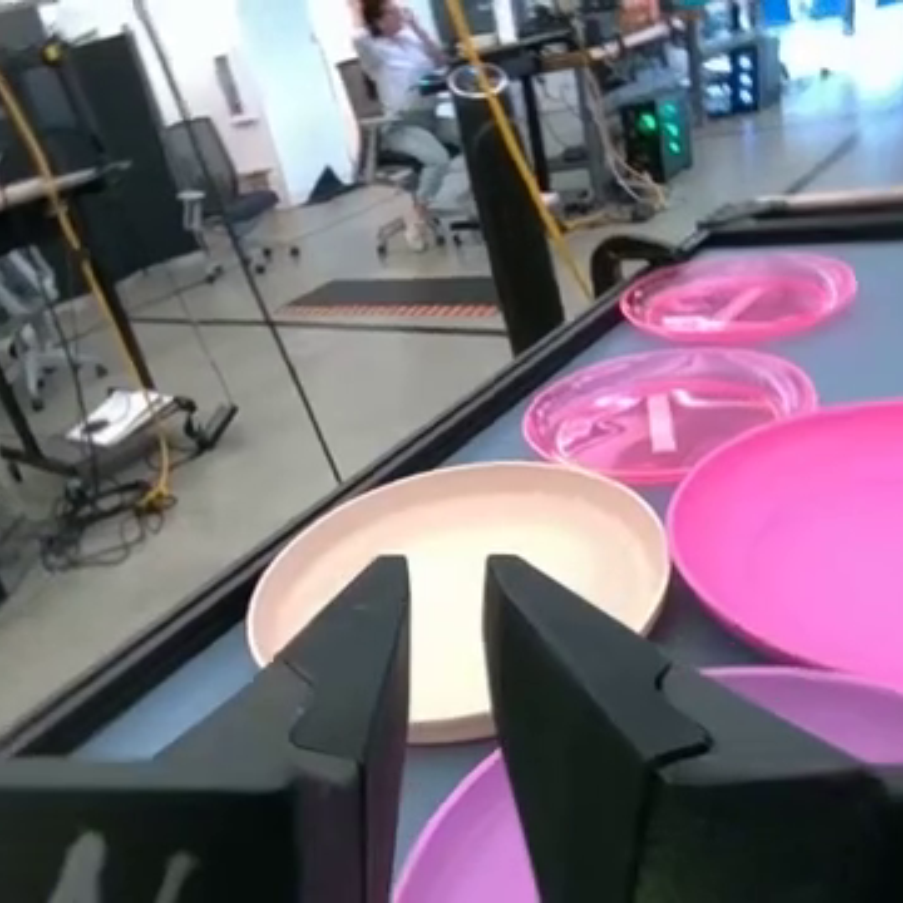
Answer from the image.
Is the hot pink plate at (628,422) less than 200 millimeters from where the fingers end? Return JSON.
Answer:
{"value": false}
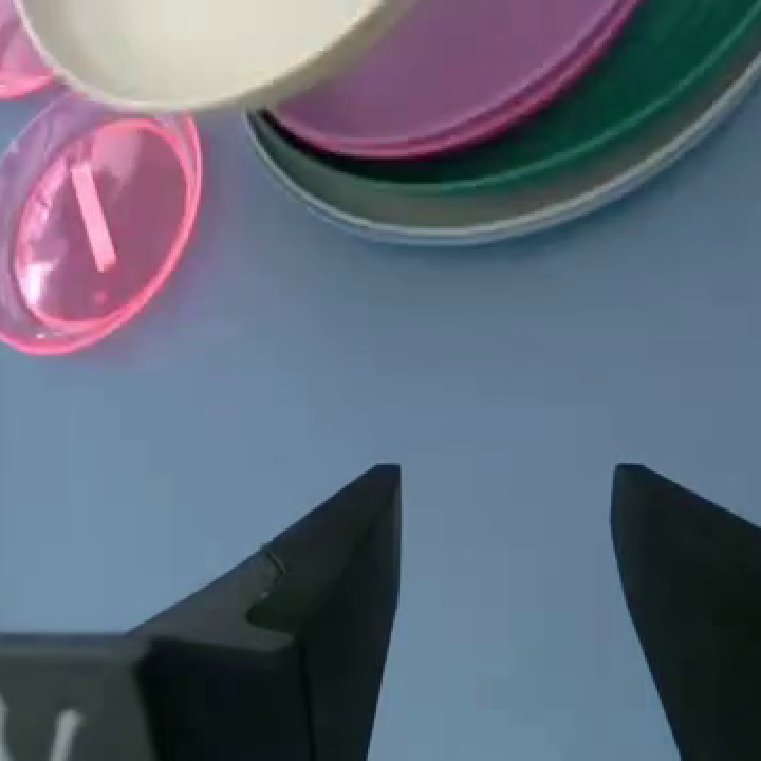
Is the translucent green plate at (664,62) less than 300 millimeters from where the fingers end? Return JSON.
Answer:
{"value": true}
